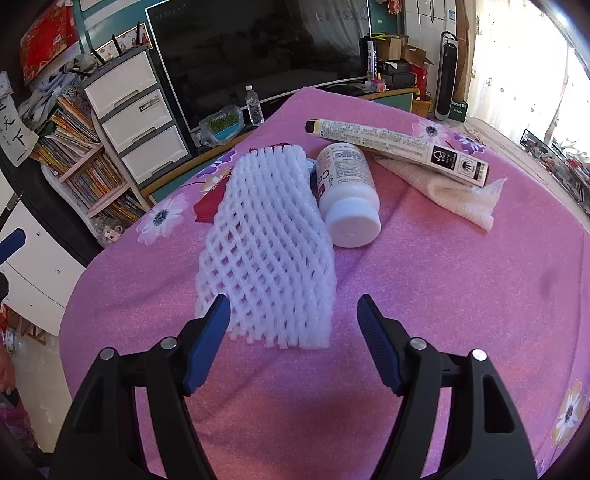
<question>What distance separates the spot at pixel x=199, y=142 from the camera? [inches] Roughly is fine. Just the number.</question>
<answer>41</answer>
<question>If I'm looking through this camera, how far away is the spot at pixel x=477, y=276? [inches] Roughly is fine. Just the number.</question>
<answer>5</answer>
<question>Which is at a greater distance from the camera, the spot at pixel x=164, y=292 or the spot at pixel x=291, y=138?</question>
<answer>spot at pixel x=291, y=138</answer>
<question>Could you work out the distance between the spot at pixel x=247, y=77 and the spot at pixel x=477, y=276? [inches] Roughly is fine. Just the number.</question>
<answer>56</answer>
<question>Can you tell me which is farther away, the spot at pixel x=225, y=368 or the spot at pixel x=247, y=77?</question>
<answer>spot at pixel x=247, y=77</answer>
<question>What's the range from the camera to the spot at pixel x=349, y=141? [inches] Roughly is fine. Just the number.</question>
<answer>7</answer>
